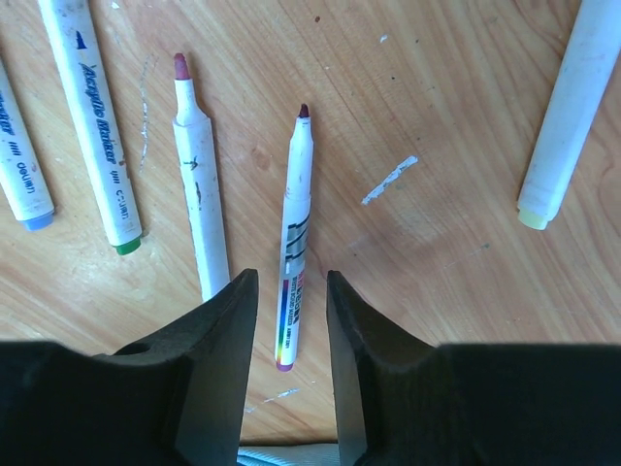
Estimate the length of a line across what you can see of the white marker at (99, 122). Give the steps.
True span ≈ 1.2 cm
Edge pixels: (76, 129), (114, 118)
Span in pixels = sqrt((114 - 76)^2 + (129 - 118)^2) = 40 px
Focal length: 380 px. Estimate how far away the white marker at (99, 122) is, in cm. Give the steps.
Distance = focal length * true span / span in pixels = 380 * 1.2 / 40 = 11.4 cm
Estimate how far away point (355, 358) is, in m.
0.07
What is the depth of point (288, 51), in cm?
11.7
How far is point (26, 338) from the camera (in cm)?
20.6
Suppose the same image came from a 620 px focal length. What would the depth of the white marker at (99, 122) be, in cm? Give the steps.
Distance = focal length * true span / span in pixels = 620 * 1.2 / 40 = 18.6 cm
